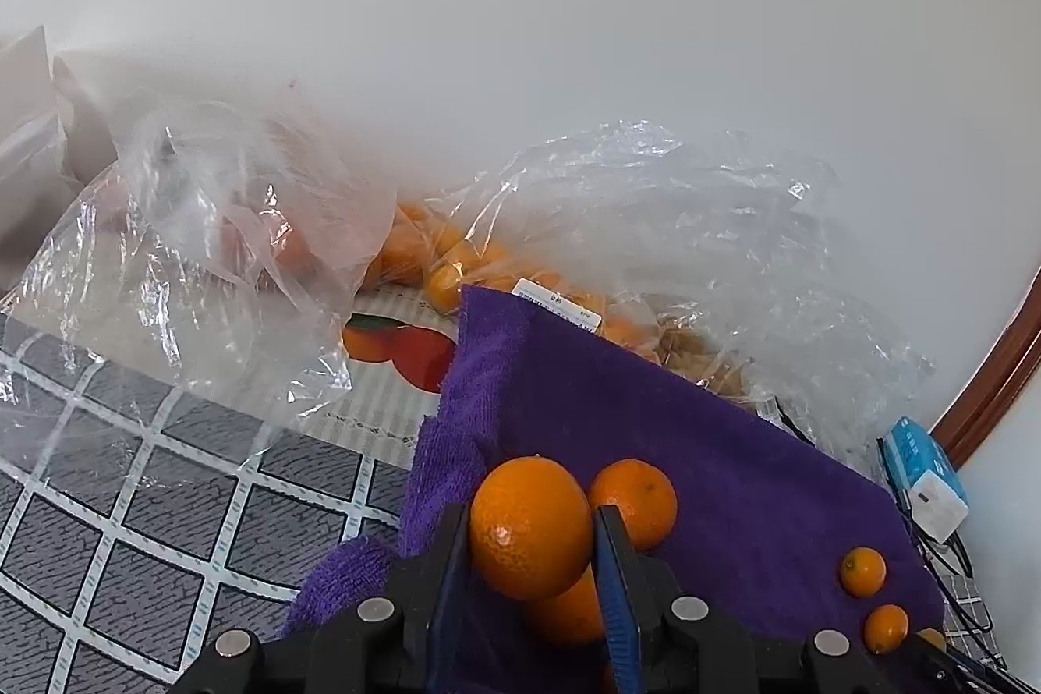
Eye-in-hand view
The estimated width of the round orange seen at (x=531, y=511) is 2.8 cm.
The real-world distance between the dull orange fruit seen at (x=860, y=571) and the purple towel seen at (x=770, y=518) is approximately 7.3 cm.
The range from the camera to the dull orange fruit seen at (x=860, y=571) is 23.3 cm.
